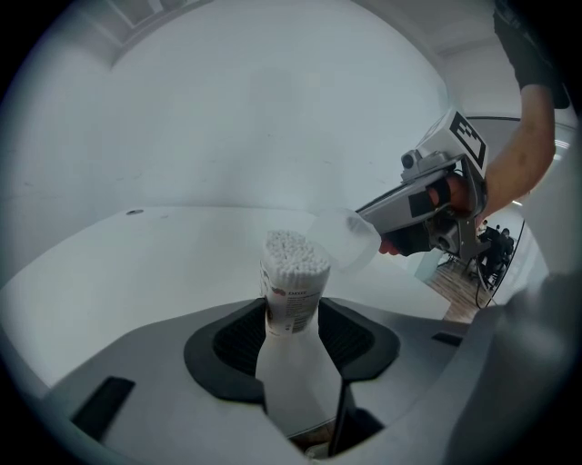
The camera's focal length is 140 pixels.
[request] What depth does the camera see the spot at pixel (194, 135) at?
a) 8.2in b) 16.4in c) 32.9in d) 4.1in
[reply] b
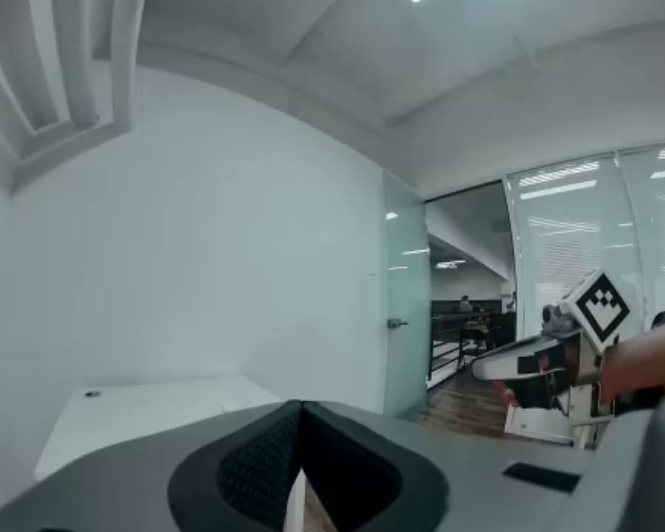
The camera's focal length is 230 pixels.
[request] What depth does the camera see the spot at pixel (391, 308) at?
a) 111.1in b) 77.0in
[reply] b
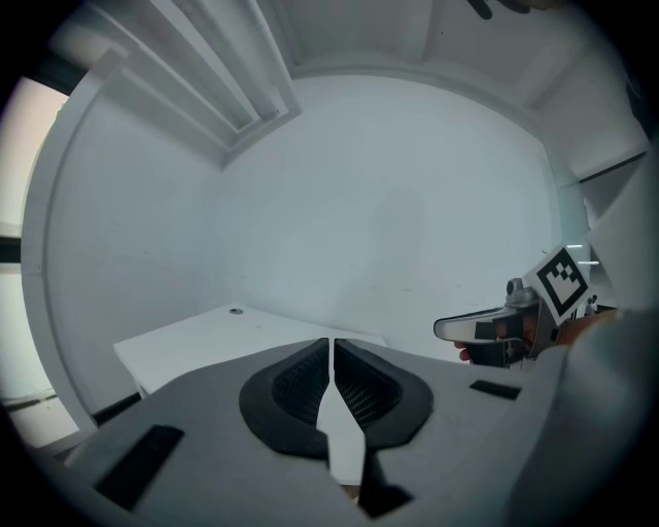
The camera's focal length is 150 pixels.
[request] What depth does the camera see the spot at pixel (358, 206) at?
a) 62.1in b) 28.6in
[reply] b
